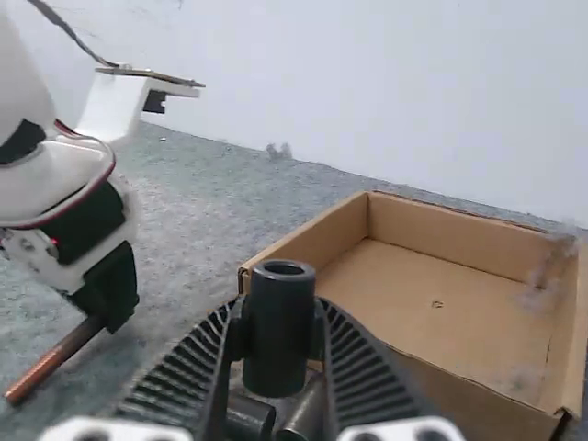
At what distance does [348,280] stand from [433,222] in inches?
3.43

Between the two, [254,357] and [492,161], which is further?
[492,161]

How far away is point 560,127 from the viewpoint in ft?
1.312

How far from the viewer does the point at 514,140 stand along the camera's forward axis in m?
0.425

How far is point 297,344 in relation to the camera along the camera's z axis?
11.7 cm

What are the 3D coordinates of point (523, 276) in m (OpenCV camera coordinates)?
(0.172, 0.043, 0.324)

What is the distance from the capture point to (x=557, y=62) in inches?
14.90

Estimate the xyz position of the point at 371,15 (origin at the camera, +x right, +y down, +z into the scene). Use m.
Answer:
(0.073, -0.218, 0.439)

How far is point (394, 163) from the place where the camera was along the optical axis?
49.9 cm

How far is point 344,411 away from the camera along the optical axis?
0.262ft

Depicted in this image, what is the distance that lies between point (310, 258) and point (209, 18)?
39.3 centimetres

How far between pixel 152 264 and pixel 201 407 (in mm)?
256

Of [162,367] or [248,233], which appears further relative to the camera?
[248,233]

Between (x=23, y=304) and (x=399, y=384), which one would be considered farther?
(x=23, y=304)

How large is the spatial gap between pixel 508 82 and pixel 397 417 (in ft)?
1.353

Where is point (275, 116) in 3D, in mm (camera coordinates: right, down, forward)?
(-36, -140, 552)

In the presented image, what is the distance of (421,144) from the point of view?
47.3 cm

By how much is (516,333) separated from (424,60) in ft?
0.946

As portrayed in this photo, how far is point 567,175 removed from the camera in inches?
16.42

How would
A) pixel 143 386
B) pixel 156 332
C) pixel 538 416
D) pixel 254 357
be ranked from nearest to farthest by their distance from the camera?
pixel 143 386, pixel 254 357, pixel 538 416, pixel 156 332

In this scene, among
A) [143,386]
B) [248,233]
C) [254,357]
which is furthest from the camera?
[248,233]

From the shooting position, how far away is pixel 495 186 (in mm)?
454

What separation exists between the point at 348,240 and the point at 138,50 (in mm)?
483
